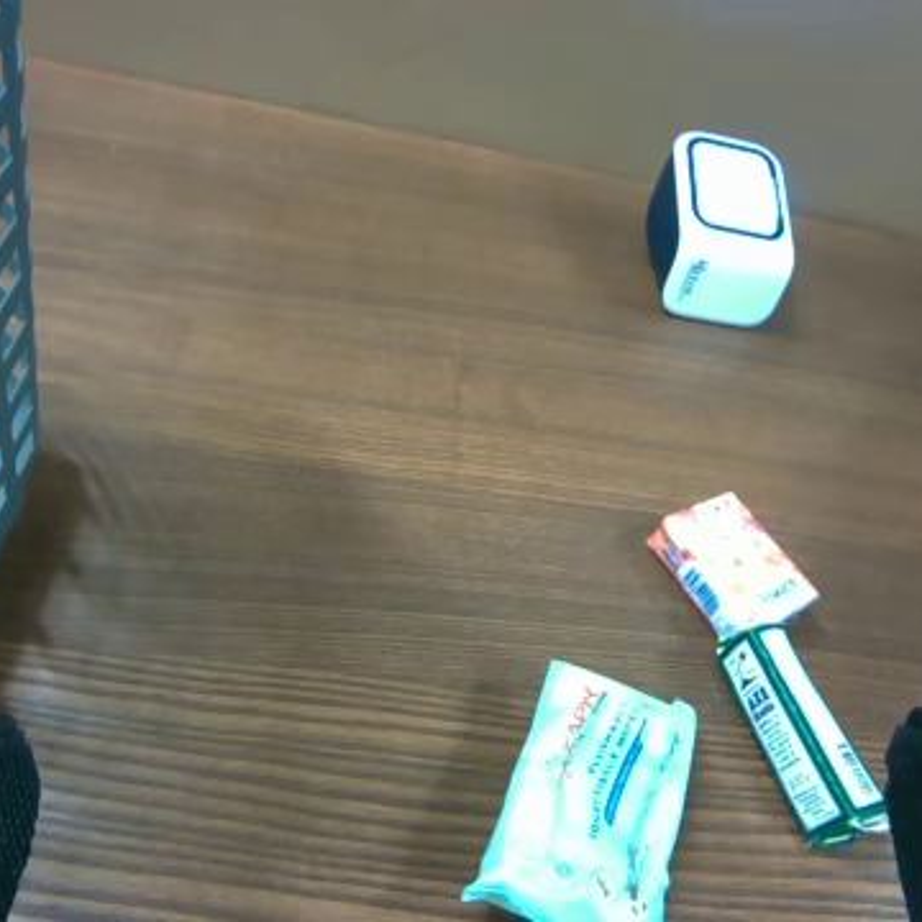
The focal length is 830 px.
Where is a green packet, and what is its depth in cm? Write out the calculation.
Pixel: (818, 769)
Opposite edges: (766, 756), (836, 719)
Size in pixels = √((836 − 766)² + (756 − 719)²) = 79 px
Physical size ≈ 3.5 cm
Distance = focal length × physical size / size in pixels = 830 × 3.5 / 79 = 36.8 cm
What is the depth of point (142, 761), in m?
0.327
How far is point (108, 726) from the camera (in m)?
0.334
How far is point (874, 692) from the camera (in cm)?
42.8
